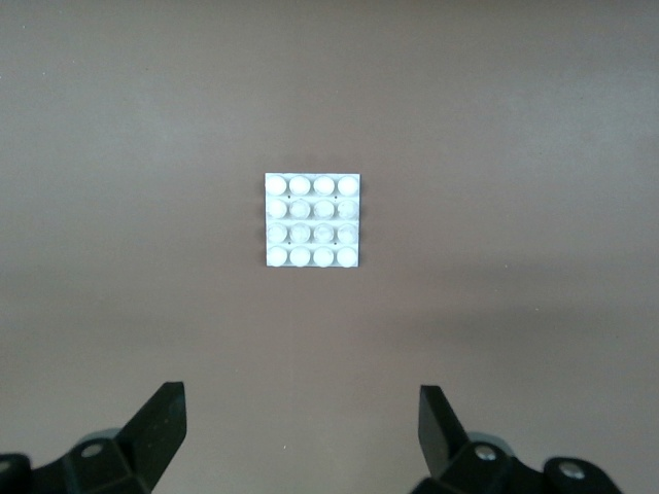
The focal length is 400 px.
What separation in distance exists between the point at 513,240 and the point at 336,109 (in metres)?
0.301

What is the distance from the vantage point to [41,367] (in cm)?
59.3

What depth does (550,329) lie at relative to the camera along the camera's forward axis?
1.870 ft

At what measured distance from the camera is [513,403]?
0.590m

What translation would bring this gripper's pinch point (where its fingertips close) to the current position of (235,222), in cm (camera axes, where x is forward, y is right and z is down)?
(38.9, -12.4, -9.6)

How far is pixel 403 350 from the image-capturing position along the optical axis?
0.580m

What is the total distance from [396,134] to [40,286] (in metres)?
0.551

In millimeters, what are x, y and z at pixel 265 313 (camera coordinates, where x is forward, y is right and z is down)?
(574, -96, 93)

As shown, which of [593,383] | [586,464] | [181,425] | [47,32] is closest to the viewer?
[586,464]

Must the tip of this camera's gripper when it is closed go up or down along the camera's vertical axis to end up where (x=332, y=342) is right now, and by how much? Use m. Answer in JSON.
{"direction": "down", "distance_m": 0.076}

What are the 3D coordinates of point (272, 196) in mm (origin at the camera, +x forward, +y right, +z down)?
(538, -81, -71)

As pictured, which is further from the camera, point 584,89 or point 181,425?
point 584,89

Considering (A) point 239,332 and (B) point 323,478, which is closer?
(A) point 239,332

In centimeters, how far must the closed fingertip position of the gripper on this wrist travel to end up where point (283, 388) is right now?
45.8

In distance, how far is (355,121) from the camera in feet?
1.731

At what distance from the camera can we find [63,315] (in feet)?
1.900

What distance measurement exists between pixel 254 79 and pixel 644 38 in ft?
1.642

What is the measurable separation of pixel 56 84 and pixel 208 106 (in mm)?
205

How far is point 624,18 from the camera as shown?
500mm

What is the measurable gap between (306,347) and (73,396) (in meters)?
0.366

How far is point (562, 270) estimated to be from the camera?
556 mm

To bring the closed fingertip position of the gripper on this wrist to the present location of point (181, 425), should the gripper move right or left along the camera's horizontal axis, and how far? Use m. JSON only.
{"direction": "left", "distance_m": 0.064}

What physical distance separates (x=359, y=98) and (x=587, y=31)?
301 mm

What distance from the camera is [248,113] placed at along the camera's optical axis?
528 millimetres

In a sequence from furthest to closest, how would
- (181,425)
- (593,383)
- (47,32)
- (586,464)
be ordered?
(593,383), (47,32), (181,425), (586,464)

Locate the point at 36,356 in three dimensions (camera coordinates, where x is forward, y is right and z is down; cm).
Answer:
(59.1, -44.3, 16.2)

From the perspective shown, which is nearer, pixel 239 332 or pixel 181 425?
pixel 181 425
